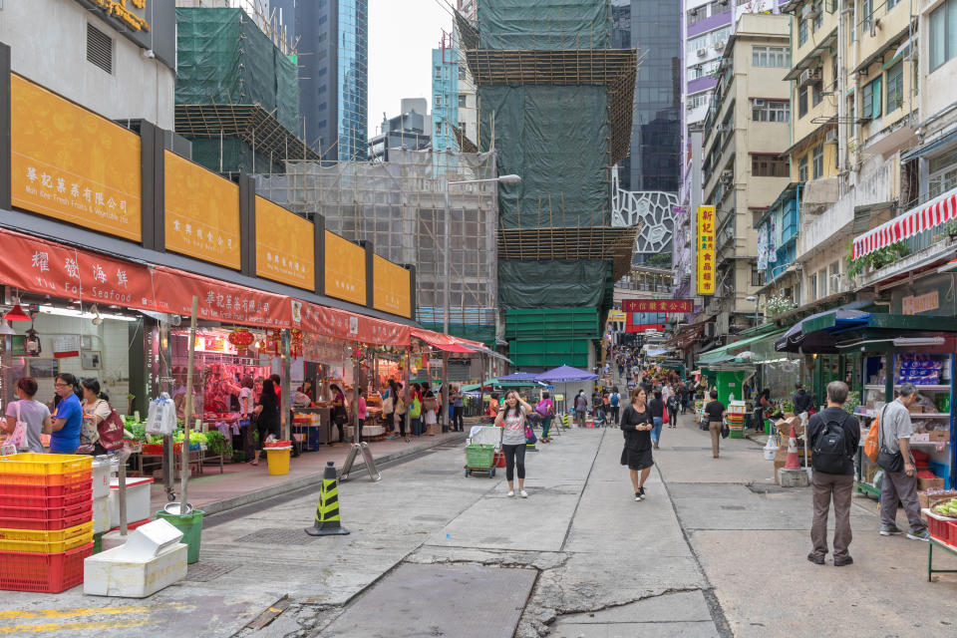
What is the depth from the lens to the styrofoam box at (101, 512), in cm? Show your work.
Edge pixels: (100, 496), (101, 533)
Actual span parallel to the image plane ~ 35.0 cm
Apparent span = sqrt((101 - 100)**2 + (533 - 496)**2) = 37 px
Focal length ~ 820 px
Distance from the camera = focal length * actual span / apparent span = 820 * 35.0 / 37 = 775.7 cm
